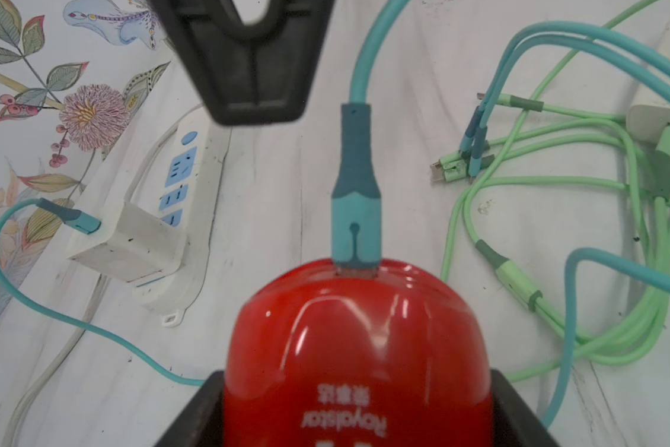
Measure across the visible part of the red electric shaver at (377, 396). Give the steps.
Actual size ≈ 4.9 cm
Endpoints: (223, 396), (491, 396)
Size in pixels = 491 − 223 = 268 px
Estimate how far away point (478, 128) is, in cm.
24.4
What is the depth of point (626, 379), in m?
0.163
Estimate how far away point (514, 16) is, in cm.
29.6
